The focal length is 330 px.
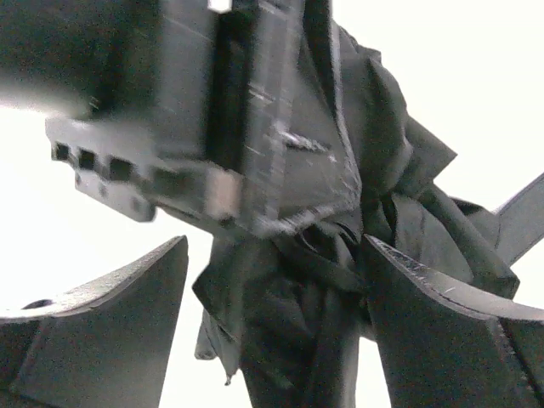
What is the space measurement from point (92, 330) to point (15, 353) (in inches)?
0.83

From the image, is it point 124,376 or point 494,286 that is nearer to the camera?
point 124,376

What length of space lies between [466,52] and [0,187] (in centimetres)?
26.6

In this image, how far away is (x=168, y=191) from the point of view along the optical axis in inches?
3.13

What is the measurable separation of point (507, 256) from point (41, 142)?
265mm

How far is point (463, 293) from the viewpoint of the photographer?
3.31 inches

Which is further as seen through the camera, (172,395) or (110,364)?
(172,395)

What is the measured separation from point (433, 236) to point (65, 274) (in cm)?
19.3

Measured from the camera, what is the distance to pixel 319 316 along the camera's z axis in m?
0.125

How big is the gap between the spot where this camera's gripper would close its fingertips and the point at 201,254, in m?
0.055

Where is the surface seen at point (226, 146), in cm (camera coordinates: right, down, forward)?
(-1.2, -1.4, 8.1)

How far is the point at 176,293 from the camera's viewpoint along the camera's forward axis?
0.134 metres

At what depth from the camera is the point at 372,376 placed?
0.617 feet

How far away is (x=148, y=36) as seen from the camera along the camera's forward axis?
6.8 cm

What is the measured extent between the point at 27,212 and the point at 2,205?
0.014 metres

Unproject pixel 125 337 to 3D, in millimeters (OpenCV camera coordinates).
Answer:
(-41, 36, 90)

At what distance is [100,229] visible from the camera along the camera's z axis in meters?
0.181

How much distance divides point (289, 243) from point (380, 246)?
36 millimetres

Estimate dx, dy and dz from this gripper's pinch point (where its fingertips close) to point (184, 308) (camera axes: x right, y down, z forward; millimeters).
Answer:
(-50, 40, 36)

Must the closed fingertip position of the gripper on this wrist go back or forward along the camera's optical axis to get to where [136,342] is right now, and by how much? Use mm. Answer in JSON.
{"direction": "back", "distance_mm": 53}

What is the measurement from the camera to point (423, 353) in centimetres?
8.8

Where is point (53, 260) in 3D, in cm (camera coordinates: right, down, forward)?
(-12.3, 3.0, 18.1)

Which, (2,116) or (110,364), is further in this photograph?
(2,116)

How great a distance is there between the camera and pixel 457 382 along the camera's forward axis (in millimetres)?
72

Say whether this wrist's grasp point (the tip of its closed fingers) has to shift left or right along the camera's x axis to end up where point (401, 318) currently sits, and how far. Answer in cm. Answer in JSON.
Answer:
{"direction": "right", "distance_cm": 4.0}
